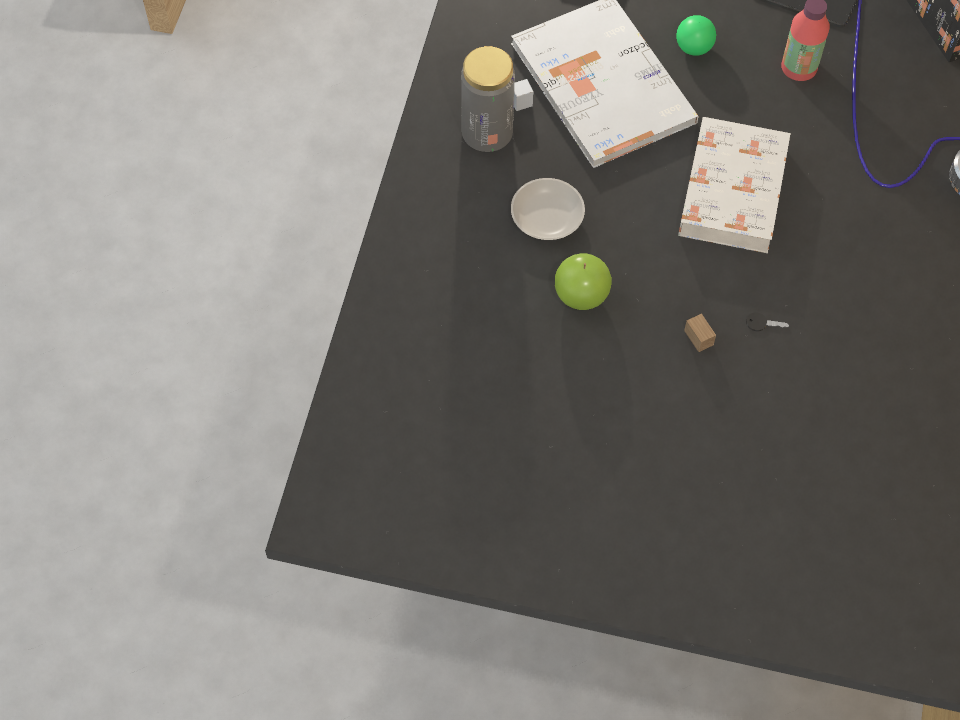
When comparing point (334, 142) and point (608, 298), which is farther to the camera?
point (334, 142)

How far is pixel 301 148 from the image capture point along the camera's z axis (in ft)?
10.56

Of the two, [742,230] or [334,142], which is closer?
[742,230]

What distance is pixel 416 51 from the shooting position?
3.33 meters

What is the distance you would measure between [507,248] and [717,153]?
0.32 meters

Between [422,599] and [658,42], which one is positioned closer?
[658,42]

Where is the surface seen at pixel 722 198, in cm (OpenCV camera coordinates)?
(32.8, -21.8, 225.7)

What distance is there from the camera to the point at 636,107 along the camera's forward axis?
7.706 feet

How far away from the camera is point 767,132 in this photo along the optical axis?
2.31 metres

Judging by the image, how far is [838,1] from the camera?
96.61 inches

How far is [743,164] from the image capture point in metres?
2.28

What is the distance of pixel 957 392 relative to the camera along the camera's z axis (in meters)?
2.16

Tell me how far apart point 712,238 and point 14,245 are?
145.7 centimetres

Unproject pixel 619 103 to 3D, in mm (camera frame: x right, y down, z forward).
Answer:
(196, -361, 2352)

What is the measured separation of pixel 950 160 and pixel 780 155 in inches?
9.73

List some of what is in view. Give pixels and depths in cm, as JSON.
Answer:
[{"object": "bottle", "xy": [806, 41], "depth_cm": 231.9}, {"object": "book", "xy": [603, 81], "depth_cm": 237.0}]

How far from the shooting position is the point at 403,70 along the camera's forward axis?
330.8 centimetres
